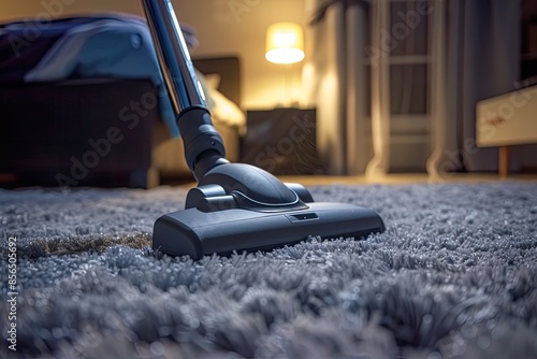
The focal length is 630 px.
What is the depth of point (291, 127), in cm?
378.8
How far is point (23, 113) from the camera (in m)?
2.82
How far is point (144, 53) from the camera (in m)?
2.79
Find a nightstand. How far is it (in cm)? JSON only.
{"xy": [281, 141], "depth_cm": 378.8}
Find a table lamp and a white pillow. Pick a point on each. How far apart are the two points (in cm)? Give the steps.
Table lamp: pixel (285, 46), depth: about 407.1 cm
White pillow: pixel (223, 104), depth: about 354.3 cm
Offset across the image: about 56.7 cm
Depth offset = 407.1 - 354.3 = 52.8 cm
Total distance = sqrt(offset across the image^2 + depth offset^2) = sqrt(56.7^2 + 52.8^2) = 77.5 cm
